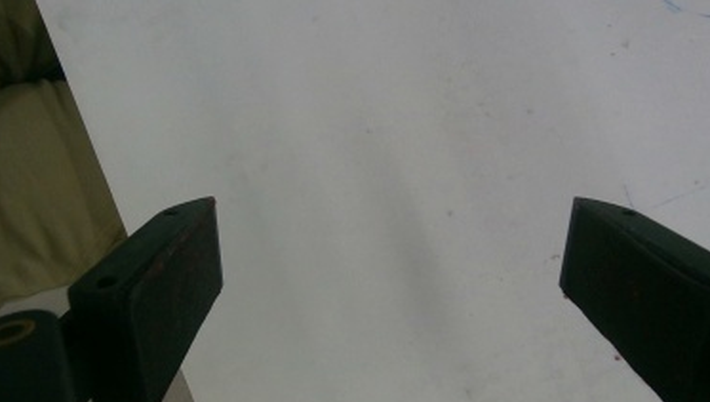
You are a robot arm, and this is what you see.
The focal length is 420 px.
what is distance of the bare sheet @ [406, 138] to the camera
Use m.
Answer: 0.212 m
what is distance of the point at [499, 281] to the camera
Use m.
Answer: 0.210 m
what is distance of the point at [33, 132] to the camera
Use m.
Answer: 0.326 m
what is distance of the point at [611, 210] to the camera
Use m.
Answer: 0.087 m
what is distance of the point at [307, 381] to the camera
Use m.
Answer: 0.218 m
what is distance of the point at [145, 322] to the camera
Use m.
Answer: 0.065 m
